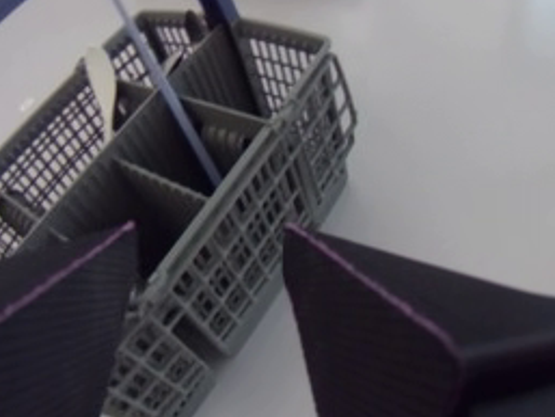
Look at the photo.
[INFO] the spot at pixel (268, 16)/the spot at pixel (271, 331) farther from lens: The spot at pixel (268, 16)
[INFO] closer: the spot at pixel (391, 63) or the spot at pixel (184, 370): The spot at pixel (184, 370)
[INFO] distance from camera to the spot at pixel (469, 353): 4.5 centimeters
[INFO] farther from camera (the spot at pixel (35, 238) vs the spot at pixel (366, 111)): The spot at pixel (366, 111)
